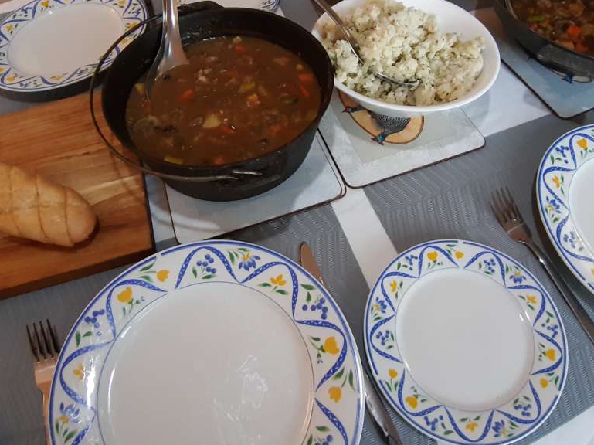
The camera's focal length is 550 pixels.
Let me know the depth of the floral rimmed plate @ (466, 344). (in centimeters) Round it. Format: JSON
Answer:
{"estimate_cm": 49}
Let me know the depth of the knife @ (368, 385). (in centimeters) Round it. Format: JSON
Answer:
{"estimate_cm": 48}
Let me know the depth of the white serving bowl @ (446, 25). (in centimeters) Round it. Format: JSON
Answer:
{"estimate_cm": 69}
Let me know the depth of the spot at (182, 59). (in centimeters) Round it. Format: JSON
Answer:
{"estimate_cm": 62}
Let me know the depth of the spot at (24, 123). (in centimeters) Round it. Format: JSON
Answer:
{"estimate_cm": 66}
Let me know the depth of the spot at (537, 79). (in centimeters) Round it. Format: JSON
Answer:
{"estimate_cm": 73}
